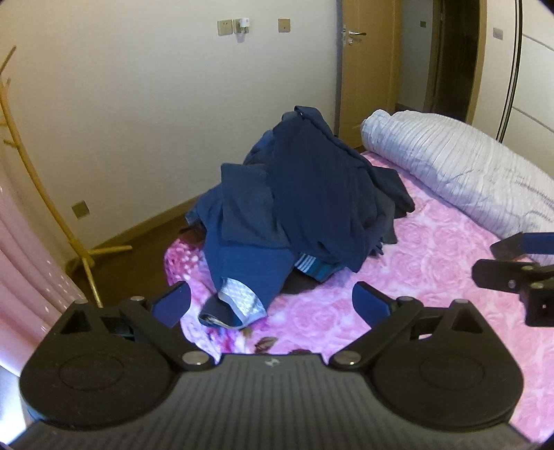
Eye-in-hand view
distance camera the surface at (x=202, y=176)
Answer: 1548 millimetres
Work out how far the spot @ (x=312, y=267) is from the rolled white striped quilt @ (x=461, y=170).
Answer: 559 millimetres
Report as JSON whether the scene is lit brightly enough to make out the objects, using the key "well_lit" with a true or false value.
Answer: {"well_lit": true}
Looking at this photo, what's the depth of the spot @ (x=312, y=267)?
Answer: 491 millimetres
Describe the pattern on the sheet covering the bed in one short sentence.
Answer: The sheet has a pink floral pattern.
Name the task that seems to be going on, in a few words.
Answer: Sorting or folding clothes
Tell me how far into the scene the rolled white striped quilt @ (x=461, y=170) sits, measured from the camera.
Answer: 607 millimetres
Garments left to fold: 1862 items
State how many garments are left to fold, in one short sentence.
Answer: There are 1862 items left to fold.
